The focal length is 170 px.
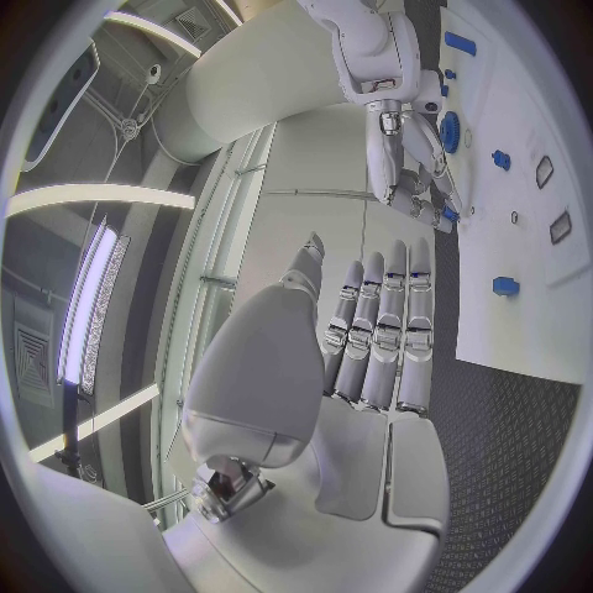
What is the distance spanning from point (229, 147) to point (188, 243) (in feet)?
3.863

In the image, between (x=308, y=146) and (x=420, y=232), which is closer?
(x=420, y=232)

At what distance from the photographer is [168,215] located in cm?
178.9

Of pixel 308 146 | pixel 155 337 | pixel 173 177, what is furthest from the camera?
pixel 173 177

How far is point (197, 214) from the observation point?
168.0 centimetres

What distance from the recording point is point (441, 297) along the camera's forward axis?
0.239 metres

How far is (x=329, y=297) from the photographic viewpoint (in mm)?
1014

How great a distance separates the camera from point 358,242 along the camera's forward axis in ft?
3.270

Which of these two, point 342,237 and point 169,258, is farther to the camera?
point 169,258

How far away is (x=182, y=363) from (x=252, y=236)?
1.538 metres

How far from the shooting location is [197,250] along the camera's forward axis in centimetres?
175.9

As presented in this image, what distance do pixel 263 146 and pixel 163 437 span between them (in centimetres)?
328.5

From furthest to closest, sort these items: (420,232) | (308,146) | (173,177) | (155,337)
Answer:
(173,177) → (155,337) → (308,146) → (420,232)

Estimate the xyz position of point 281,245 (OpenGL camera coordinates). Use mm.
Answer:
(-128, 312, -1182)

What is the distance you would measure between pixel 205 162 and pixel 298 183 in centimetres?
155.3

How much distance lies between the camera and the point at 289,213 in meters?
1.197

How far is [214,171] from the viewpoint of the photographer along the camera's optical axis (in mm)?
1723

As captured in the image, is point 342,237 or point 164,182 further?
point 164,182

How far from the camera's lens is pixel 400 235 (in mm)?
910

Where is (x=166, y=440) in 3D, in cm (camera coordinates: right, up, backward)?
(-168.3, -143.5, -144.5)

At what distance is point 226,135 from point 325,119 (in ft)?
3.185

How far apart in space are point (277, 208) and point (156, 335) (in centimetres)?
175.5

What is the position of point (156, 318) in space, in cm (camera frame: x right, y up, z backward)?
(-169.3, -17.9, -157.0)
